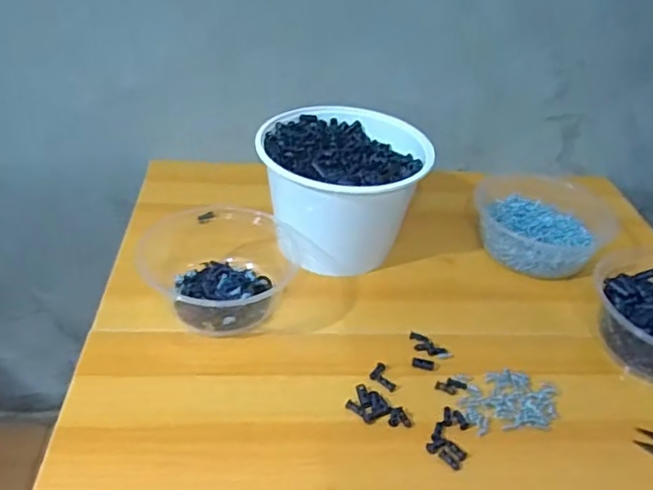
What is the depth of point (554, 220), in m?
0.587
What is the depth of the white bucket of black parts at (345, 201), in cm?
59.2
